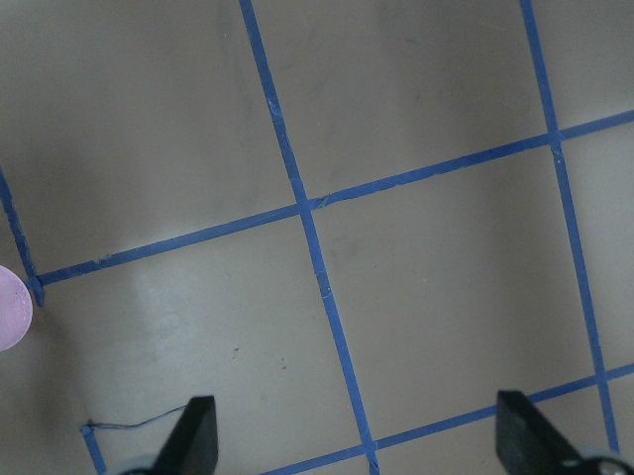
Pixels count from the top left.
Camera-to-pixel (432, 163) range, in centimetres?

Roughly 42 centimeters from the viewpoint.

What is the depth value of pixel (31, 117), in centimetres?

Roughly 39 centimeters.

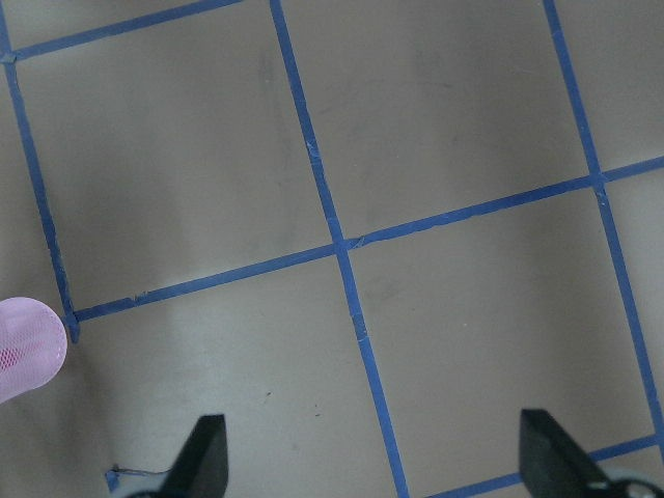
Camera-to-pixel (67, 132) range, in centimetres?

Roughly 43 centimeters from the viewpoint.

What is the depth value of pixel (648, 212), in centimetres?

Roughly 43 centimeters.

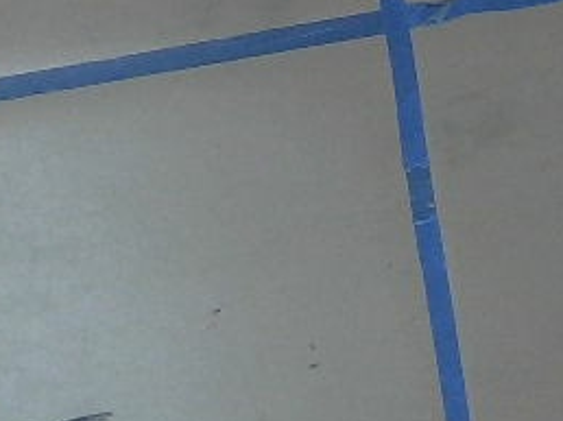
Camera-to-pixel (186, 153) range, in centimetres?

Roughly 43 centimeters from the viewpoint.

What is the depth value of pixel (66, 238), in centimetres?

Roughly 44 centimeters.

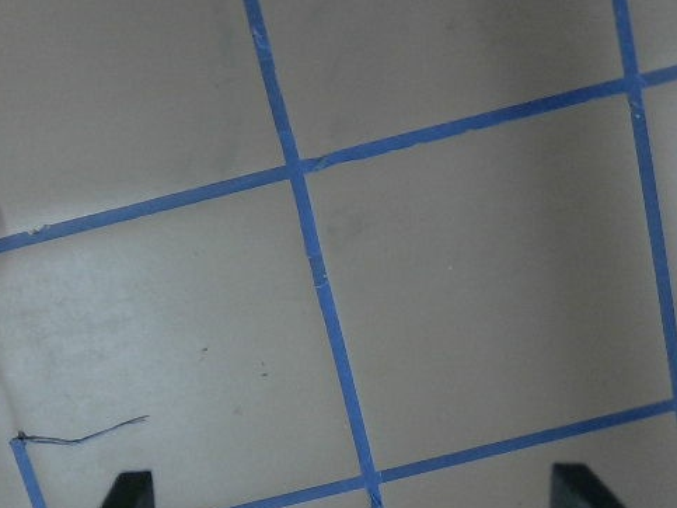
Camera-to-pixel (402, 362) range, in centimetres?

Roughly 48 centimeters from the viewpoint.

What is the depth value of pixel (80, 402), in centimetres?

Roughly 47 centimeters.

